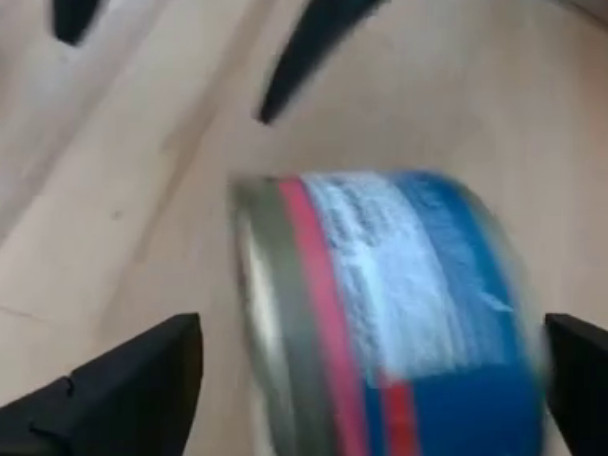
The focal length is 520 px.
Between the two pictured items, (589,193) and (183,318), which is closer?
(183,318)

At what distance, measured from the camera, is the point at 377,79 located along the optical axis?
225mm

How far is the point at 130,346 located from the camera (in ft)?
0.284

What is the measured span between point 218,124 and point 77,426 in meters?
0.163

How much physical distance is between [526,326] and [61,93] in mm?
207

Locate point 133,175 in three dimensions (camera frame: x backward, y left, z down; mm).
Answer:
(-195, 64, -19)

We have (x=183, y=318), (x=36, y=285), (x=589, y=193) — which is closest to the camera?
(x=183, y=318)

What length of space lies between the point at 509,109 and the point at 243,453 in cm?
16.9

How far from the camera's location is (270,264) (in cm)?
8.6

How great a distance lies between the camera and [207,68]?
0.229 metres

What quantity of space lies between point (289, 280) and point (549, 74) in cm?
19.7

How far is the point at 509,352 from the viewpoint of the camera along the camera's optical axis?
0.079m

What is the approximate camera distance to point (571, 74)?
0.228m

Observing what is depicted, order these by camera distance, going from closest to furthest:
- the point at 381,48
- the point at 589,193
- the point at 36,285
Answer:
the point at 36,285, the point at 589,193, the point at 381,48

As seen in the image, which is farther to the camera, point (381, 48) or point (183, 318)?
point (381, 48)

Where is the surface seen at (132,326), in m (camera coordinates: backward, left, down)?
(-0.162, 0.054, 0.031)

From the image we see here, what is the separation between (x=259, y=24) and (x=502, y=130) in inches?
4.79

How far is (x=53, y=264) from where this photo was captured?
0.174 m

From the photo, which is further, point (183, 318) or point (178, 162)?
point (178, 162)

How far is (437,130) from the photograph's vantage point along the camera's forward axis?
0.208m

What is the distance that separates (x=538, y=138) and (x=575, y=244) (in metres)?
0.050

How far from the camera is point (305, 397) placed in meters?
0.076

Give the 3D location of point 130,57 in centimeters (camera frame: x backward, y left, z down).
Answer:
(-23.3, 7.7, -7.6)
